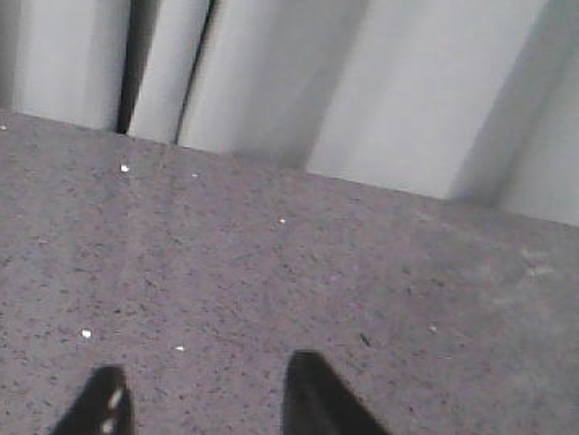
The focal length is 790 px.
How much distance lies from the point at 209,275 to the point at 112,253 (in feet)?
0.226

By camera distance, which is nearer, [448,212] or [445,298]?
[445,298]

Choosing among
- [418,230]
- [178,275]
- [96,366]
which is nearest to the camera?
[96,366]

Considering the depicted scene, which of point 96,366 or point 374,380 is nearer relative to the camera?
point 96,366

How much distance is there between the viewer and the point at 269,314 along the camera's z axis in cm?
53.1

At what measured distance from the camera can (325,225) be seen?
625mm

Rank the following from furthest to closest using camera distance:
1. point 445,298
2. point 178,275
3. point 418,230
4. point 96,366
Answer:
point 418,230 > point 445,298 > point 178,275 > point 96,366

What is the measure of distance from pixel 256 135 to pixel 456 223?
18.1 cm

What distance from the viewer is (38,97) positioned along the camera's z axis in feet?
2.180

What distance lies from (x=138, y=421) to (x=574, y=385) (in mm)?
290

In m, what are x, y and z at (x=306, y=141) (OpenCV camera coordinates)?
(0.015, -0.068, 0.711)

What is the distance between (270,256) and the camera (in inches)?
22.86

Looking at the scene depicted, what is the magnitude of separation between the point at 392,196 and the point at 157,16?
0.798 feet

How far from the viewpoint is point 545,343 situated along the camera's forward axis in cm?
57.7

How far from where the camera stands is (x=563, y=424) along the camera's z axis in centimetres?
51.9

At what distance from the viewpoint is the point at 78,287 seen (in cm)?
50.8

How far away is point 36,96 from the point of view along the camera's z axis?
0.664 m

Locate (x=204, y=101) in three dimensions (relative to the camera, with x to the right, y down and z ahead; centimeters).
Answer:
(-6.9, -9.6, 64.8)

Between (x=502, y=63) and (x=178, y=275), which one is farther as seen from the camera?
(x=502, y=63)

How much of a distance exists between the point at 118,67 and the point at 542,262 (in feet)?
1.218

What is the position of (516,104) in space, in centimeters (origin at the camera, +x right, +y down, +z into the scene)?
(17.9, -9.0, 66.0)

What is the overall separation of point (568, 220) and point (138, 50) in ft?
1.316

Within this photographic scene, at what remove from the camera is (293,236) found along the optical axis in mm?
604
